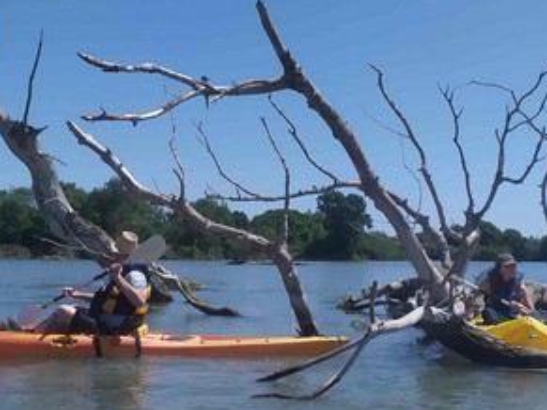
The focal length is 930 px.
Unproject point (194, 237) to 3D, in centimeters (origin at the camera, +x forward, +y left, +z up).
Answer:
(5569, 478, -199)

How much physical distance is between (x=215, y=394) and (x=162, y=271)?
8069 millimetres

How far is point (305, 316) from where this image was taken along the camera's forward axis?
43.3ft

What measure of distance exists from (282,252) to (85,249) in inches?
113

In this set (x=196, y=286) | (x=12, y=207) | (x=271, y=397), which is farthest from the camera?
(x=12, y=207)

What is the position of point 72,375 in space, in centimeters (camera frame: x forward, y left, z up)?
(946, 206, -174)

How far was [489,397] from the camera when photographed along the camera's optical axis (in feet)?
28.7

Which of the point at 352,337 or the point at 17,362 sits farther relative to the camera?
the point at 352,337

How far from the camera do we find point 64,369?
9.81 m

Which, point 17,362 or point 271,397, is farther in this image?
point 17,362

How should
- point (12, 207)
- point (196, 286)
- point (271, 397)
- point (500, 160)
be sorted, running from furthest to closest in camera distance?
point (12, 207)
point (196, 286)
point (500, 160)
point (271, 397)

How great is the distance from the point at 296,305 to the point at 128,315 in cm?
314

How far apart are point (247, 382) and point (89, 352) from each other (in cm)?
221

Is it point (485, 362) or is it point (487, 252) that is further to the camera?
point (487, 252)

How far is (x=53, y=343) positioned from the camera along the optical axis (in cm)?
1036

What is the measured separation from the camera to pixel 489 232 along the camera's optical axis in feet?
109

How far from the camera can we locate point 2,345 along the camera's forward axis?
10.3 meters

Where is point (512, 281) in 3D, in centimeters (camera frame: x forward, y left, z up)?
(1222, -313, -100)

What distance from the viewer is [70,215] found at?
13.6 metres

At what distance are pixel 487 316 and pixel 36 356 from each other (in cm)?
576

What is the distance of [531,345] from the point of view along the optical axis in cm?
1068

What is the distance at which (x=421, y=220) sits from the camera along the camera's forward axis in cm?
1280

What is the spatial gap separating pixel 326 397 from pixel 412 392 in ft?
3.25
